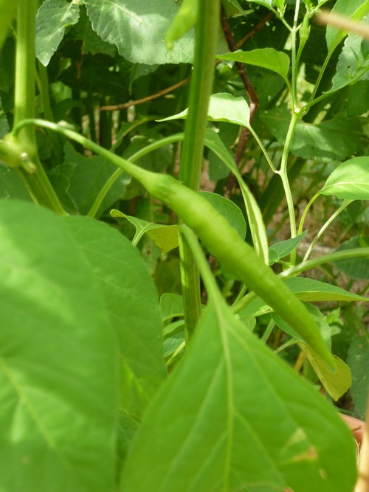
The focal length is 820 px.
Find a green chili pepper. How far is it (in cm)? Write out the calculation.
Pixel: (214, 239)
Edges: (26, 119), (333, 358)
Span in pixels = sqrt((333 - 26)^2 + (358 - 119)^2) = 389 px
Real span: about 10.4 cm
Distance from the camera = focal length * real span / span in pixels = 820 * 10.4 / 389 = 21.9 cm
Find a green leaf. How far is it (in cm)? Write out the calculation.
Pixel: (126, 307)
Edges: (99, 223), (151, 397)
Span in pixels = sqrt((151 - 99)^2 + (397 - 223)^2) = 182 px
Real span: about 4.9 cm
Distance from the camera = focal length * real span / span in pixels = 820 * 4.9 / 182 = 22.1 cm
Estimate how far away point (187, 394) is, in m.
0.193
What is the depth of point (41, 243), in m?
0.185
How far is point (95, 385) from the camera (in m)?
0.180
